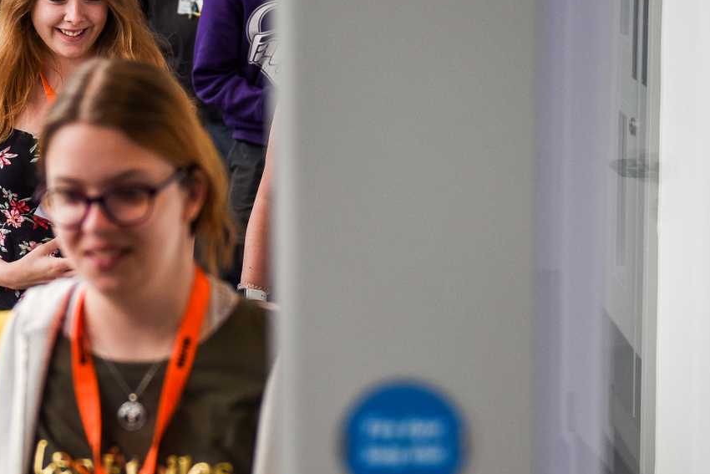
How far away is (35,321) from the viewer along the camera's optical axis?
2077 millimetres

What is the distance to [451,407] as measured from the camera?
162 centimetres

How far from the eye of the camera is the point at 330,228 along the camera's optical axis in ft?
5.13

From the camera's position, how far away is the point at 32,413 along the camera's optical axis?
2.03 m

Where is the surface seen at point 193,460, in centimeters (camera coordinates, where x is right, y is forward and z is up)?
(-20, 202, -27)

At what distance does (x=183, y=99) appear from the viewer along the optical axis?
2194 millimetres

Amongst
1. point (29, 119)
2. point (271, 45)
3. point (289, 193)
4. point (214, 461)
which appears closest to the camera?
point (289, 193)

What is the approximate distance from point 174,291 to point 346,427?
565 millimetres

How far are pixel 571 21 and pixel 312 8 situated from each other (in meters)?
0.25

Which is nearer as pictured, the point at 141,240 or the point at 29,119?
the point at 141,240

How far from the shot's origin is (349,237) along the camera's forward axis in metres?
1.57

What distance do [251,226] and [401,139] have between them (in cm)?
229

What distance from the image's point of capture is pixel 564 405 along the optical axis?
1.65 meters

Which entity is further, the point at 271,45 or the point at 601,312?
the point at 271,45

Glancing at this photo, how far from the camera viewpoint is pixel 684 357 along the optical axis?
4070mm

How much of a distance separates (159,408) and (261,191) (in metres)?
1.82

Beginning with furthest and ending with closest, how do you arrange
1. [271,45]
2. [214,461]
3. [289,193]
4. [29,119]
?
[271,45] > [29,119] > [214,461] > [289,193]

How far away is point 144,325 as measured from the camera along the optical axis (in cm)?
209

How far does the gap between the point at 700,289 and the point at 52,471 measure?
2.33m

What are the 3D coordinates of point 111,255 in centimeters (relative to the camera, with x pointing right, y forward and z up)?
(-30, 203, -2)

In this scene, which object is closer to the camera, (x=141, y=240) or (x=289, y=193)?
(x=289, y=193)

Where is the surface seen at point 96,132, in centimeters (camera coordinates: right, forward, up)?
(-32, 207, 13)

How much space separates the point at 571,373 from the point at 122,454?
2.09 feet
